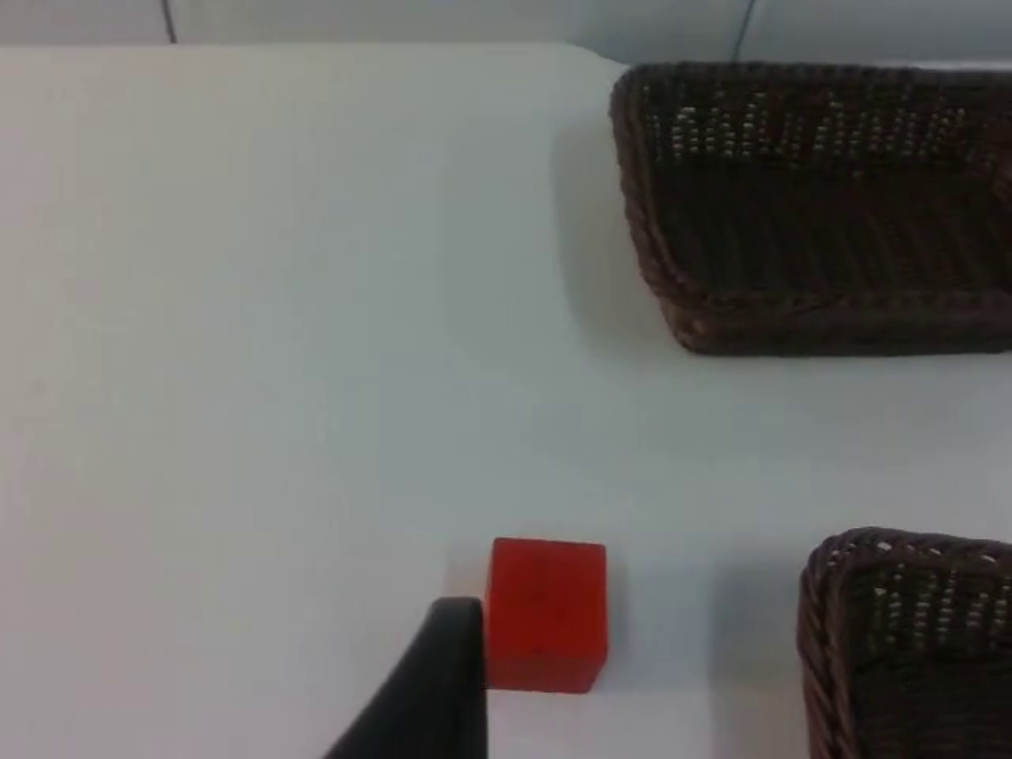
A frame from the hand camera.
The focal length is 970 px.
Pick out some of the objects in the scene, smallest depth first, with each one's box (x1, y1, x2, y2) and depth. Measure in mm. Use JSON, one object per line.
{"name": "red cube", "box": [485, 538, 607, 693], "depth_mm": 391}
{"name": "dark brown wicker basket", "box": [799, 528, 1012, 759], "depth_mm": 432}
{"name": "dark brown wicker basket", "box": [610, 63, 1012, 354], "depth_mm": 584}

